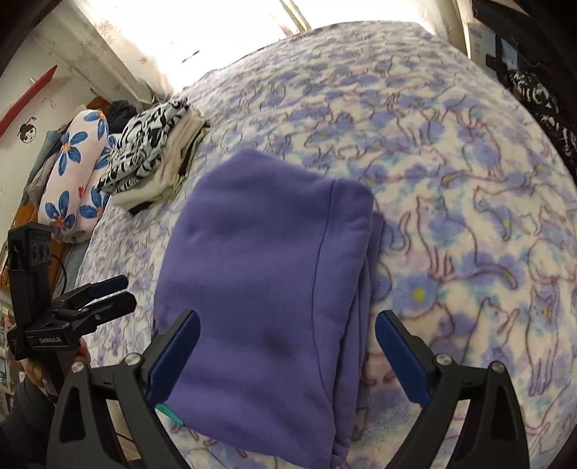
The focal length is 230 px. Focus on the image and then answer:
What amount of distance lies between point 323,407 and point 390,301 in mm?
118

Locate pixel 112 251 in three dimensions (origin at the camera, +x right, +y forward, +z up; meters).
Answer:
(-0.544, 0.536, -0.042)

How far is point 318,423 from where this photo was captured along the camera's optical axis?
0.12 meters

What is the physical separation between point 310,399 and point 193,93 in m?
1.25

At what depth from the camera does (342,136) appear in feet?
1.11

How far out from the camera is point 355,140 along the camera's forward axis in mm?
322

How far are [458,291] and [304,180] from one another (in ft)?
0.60

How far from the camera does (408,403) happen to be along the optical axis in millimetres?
133

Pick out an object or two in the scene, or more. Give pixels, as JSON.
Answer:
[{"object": "flower-print pillow", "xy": [74, 168]}]

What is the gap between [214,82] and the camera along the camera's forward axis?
842 mm

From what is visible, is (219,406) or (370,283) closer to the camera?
(219,406)

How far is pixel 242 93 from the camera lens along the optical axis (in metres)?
0.58

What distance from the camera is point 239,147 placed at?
44.2 centimetres

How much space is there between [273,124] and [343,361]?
1.447 ft

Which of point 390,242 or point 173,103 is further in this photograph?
point 173,103

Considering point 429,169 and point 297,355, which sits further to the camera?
point 429,169

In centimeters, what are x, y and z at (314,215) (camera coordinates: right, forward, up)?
(2.2, 19.0, 1.6)

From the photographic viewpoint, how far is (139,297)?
0.37 meters
